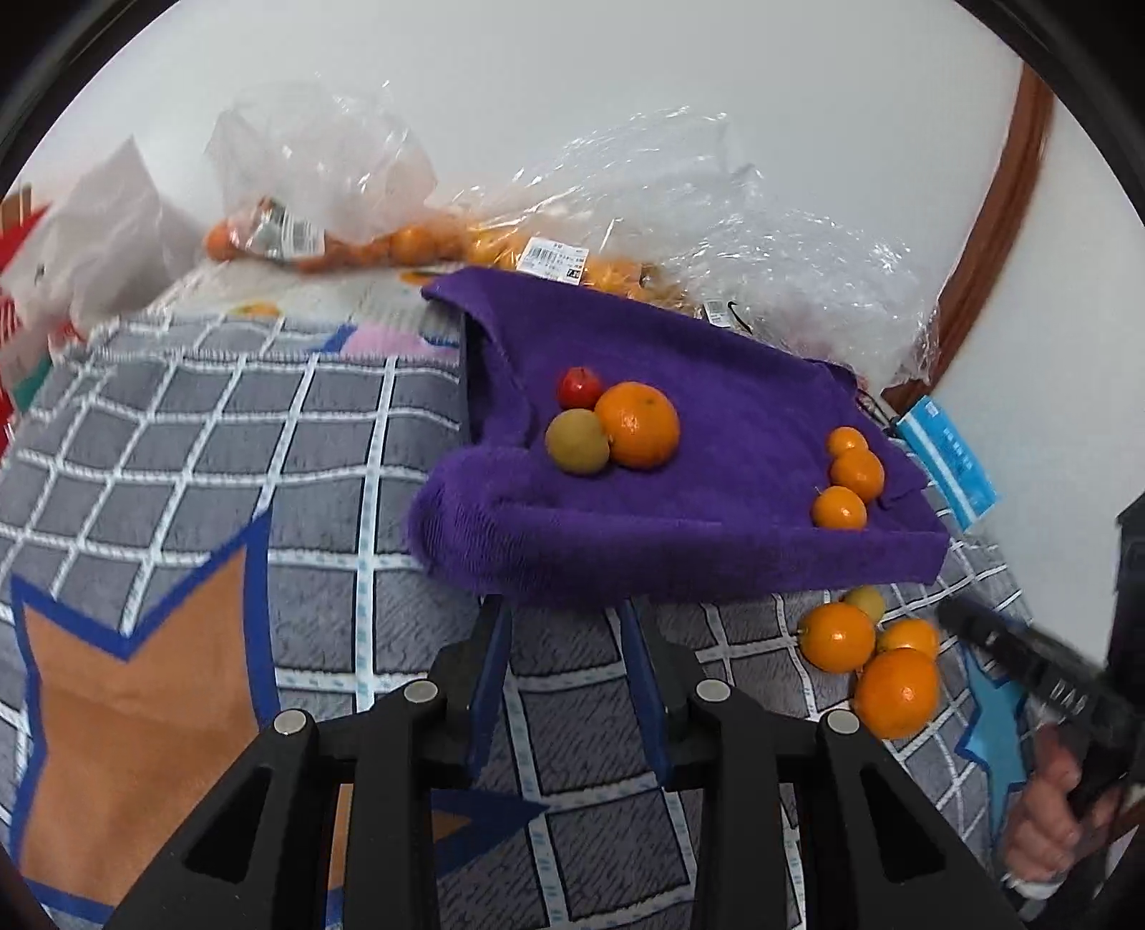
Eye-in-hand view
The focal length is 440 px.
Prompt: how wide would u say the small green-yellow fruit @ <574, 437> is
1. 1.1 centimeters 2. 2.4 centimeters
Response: 2

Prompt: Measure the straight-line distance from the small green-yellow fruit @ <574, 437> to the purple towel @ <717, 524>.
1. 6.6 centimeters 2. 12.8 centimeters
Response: 1

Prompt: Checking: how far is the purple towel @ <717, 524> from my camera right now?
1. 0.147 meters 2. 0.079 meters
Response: 1

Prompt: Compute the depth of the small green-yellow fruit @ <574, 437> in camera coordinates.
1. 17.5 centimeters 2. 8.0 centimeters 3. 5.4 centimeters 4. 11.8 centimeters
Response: 1

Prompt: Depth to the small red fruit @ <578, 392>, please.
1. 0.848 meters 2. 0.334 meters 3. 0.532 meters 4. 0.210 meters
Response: 4

